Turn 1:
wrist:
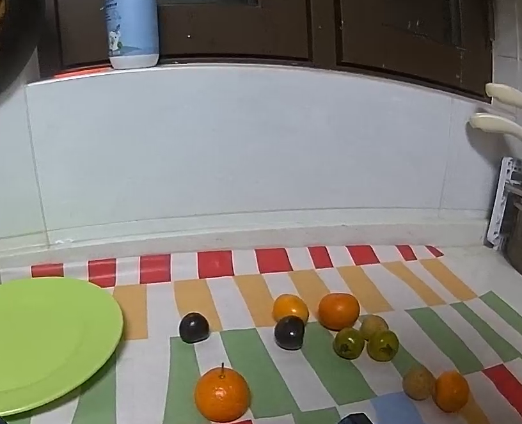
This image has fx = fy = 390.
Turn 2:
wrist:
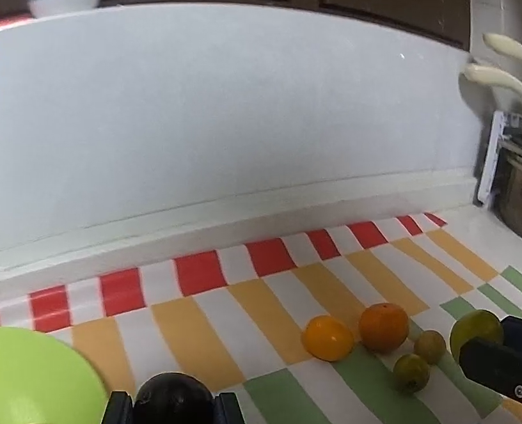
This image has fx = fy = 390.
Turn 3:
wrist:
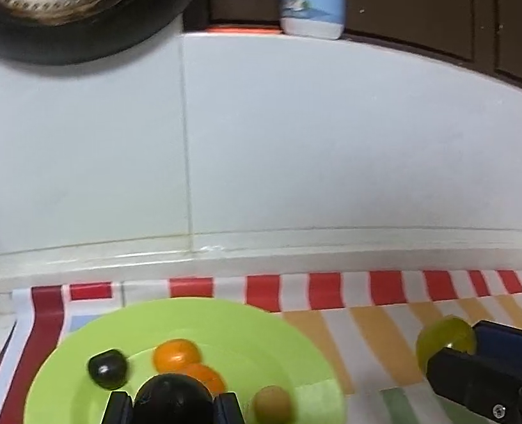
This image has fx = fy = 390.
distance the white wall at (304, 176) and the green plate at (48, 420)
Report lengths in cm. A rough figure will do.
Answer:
30 cm
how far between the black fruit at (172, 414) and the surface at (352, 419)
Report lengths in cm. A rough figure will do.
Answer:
19 cm
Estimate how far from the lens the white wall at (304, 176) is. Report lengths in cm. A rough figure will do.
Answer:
37 cm
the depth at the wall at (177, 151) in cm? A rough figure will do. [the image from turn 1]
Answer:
46 cm
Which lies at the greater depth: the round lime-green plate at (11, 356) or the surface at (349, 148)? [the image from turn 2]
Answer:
the surface at (349, 148)
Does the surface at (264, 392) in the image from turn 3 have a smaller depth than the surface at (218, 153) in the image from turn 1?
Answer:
yes
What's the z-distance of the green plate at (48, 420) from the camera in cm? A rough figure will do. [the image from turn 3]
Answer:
20 cm
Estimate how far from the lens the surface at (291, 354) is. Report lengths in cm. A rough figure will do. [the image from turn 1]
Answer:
33 cm
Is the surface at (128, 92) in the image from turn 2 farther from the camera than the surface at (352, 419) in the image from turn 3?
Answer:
yes
